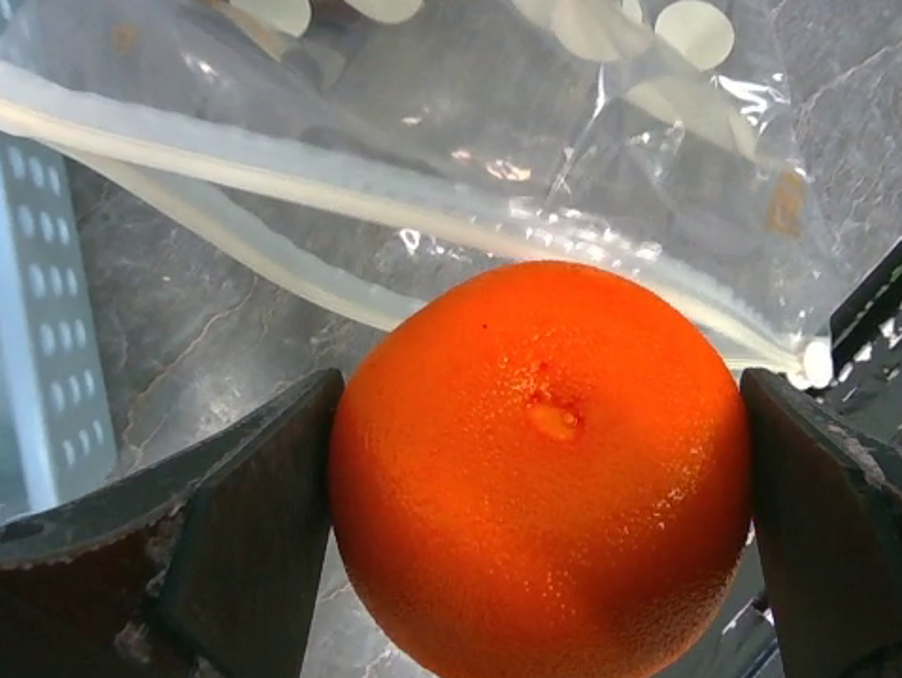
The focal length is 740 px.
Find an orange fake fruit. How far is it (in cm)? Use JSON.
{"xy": [542, 478], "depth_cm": 10.9}
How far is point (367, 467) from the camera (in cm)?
11.4
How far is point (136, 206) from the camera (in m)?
0.233
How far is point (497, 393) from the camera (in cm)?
11.5
